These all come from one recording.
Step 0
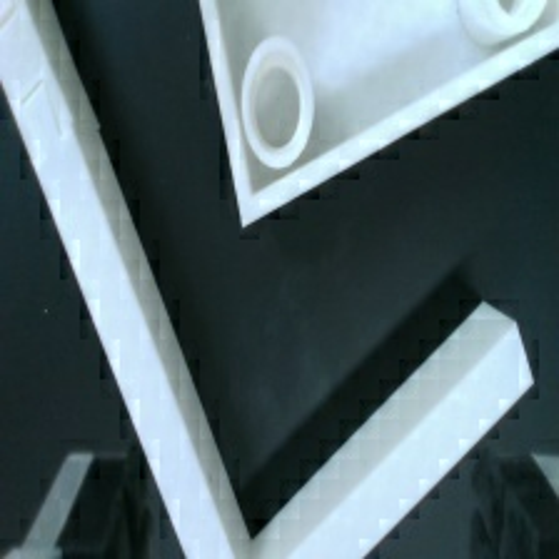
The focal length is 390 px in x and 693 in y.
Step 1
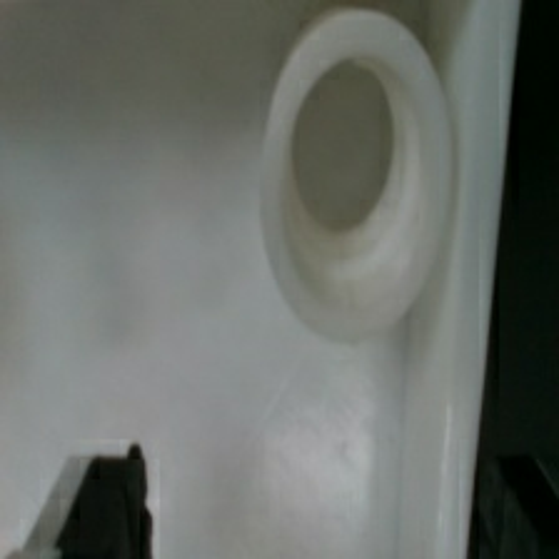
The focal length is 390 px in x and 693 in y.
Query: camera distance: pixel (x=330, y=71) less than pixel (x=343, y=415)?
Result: yes
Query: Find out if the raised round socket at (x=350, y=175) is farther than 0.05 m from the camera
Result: yes
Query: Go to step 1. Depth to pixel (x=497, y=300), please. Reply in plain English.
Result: Somewhere near 0.108 m.
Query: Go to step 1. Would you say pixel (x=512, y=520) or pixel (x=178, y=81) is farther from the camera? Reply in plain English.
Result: Pixel (x=178, y=81) lies farther out.
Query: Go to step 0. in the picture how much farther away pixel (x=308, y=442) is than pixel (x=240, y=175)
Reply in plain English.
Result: Estimated 0.044 m.
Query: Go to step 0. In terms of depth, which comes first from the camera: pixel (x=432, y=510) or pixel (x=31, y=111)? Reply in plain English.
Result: Pretty sure it's pixel (x=31, y=111).
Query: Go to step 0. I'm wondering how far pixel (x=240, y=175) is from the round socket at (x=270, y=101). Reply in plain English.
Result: Somewhere around 0.037 m.
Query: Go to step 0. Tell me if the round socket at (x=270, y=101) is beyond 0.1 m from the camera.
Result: yes
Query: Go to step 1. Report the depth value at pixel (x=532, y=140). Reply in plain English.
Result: The depth is 0.099 m.
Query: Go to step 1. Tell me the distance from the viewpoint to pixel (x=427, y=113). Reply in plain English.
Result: The depth is 0.085 m.
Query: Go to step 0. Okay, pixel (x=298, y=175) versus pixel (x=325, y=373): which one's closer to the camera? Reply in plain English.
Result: Pixel (x=298, y=175), it seems.
